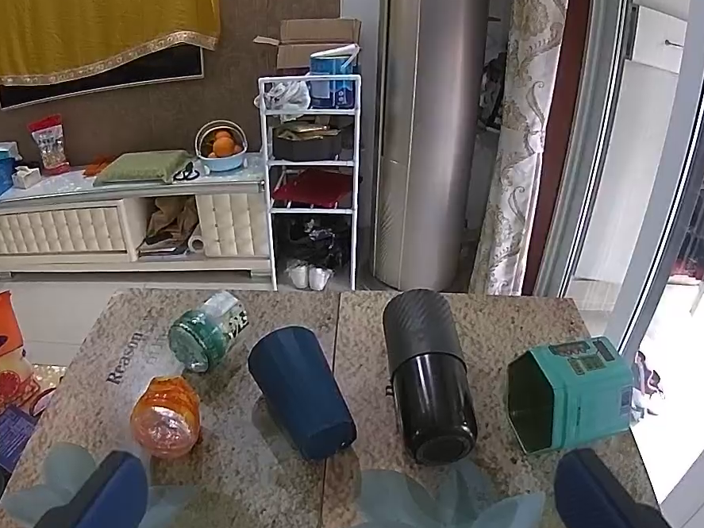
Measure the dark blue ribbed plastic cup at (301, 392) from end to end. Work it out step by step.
Actual size ≈ 12.5 cm
Opposite edges: (272, 332), (332, 454)
Size in the image = √((332 − 272)² + (454 − 332)²) = 136 px
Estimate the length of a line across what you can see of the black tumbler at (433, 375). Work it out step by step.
Actual size ≈ 6.9 cm
Opposite edges: (391, 383), (466, 369)
Size in the image = √((466 − 391)² + (383 − 369)²) = 76 px
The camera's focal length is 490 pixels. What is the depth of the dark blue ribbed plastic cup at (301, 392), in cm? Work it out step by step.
Depth = focal length × actual size / size in the image = 490 × 12.5 / 136 = 45.0 cm
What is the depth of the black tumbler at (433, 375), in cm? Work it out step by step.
Depth = focal length × actual size / size in the image = 490 × 6.9 / 76 = 44.5 cm
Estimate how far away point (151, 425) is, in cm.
39.7
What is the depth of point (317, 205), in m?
1.660
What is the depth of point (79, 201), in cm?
171.5
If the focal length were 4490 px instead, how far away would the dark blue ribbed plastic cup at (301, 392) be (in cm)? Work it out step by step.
Depth = focal length × actual size / size in the image = 4490 × 12.5 / 136 = 412.7 cm
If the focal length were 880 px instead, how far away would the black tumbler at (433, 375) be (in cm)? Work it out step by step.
Depth = focal length × actual size / size in the image = 880 × 6.9 / 76 = 79.9 cm
